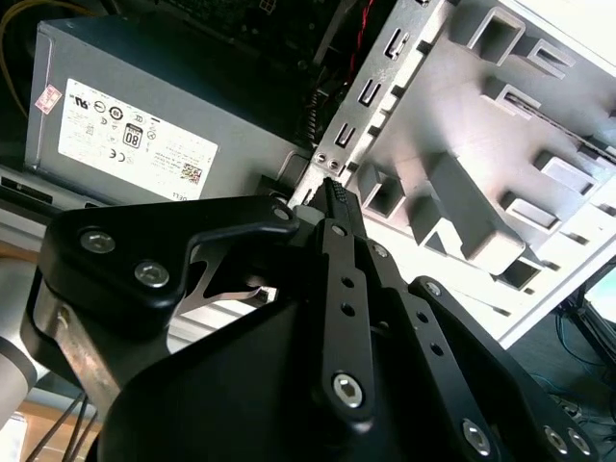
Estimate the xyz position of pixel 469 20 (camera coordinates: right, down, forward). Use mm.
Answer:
(120, -153, 278)

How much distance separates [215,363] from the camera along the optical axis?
68mm

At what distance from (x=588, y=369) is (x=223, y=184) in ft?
6.850

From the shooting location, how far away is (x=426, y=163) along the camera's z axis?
35.8 cm

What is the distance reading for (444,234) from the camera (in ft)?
1.306

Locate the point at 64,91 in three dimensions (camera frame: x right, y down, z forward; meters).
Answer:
(-0.119, -0.067, 0.186)

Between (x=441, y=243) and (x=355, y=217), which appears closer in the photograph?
(x=355, y=217)

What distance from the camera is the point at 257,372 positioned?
7.0 centimetres

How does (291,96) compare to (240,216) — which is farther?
(291,96)

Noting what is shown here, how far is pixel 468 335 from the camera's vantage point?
103mm

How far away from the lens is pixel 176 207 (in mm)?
98

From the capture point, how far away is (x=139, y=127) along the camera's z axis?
19.4 centimetres

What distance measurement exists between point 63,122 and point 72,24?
0.048 m

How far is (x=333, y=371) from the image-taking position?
68 millimetres

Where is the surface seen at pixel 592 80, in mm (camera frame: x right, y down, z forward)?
(238, -123, 314)

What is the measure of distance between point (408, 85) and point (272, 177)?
0.187 meters

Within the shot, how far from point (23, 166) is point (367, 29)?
194 mm

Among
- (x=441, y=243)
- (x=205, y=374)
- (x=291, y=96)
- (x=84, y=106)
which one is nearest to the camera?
(x=205, y=374)

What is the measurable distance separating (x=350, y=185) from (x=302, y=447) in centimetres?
32.7

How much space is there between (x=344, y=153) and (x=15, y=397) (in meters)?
0.434

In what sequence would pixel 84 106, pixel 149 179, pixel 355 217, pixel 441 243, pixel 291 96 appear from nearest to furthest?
1. pixel 355 217
2. pixel 84 106
3. pixel 149 179
4. pixel 291 96
5. pixel 441 243

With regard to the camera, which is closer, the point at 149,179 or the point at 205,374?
the point at 205,374

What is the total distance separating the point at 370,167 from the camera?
0.360 metres
